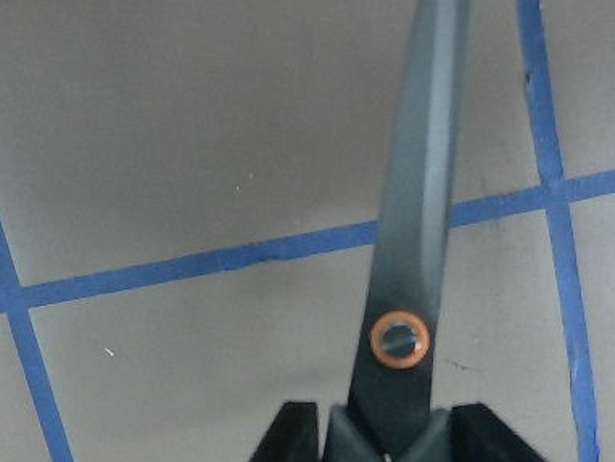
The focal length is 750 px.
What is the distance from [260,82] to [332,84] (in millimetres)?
30

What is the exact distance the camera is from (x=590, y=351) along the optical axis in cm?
32.8

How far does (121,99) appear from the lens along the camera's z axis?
31.4 centimetres

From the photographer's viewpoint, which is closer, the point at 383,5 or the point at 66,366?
the point at 383,5

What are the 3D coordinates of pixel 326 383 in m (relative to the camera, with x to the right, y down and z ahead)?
(0.008, 0.068, 0.335)

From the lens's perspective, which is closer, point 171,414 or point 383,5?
point 383,5

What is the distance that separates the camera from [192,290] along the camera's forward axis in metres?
0.33

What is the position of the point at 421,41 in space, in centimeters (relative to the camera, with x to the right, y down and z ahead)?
(2.2, -3.7, 14.5)

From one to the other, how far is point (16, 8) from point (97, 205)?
0.08m

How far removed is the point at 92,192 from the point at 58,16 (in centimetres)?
7.2

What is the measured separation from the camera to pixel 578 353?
328 mm

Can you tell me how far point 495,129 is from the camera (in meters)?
0.31

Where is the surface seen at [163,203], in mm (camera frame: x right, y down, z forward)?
(-61, -11, 322)

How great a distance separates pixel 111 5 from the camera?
1.008 ft

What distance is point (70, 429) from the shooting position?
343 millimetres

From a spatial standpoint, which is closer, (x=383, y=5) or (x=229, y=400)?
(x=383, y=5)

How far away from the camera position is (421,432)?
140 mm

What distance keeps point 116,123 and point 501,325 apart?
0.19 metres

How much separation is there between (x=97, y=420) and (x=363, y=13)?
0.21 meters

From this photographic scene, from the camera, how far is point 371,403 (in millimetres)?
143

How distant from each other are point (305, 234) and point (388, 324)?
180 millimetres
